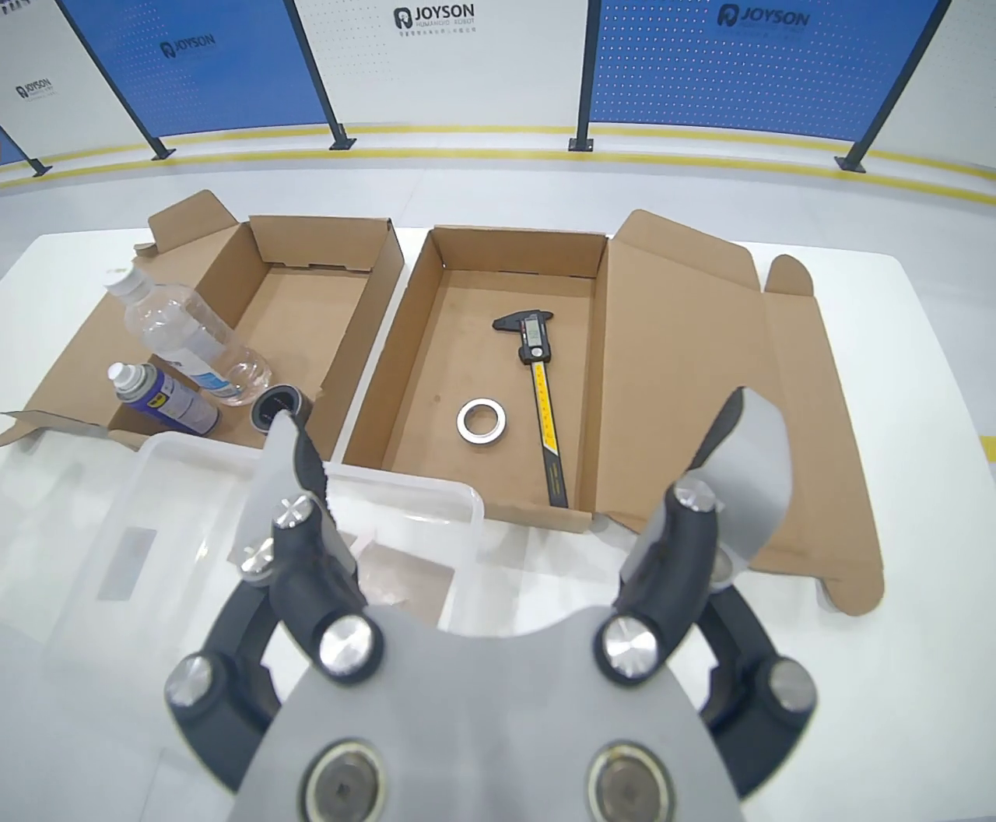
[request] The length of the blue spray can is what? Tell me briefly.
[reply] Best guess, 10.8 centimeters.
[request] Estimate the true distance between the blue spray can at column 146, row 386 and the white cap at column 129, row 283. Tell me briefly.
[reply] 10.3 centimeters or so.
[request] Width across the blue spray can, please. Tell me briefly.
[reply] Around 4.3 centimeters, I'd say.
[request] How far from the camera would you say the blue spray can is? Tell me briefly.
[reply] About 32.9 centimeters from the camera.
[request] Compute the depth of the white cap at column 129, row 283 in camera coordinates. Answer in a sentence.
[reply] The depth is 27.6 centimeters.
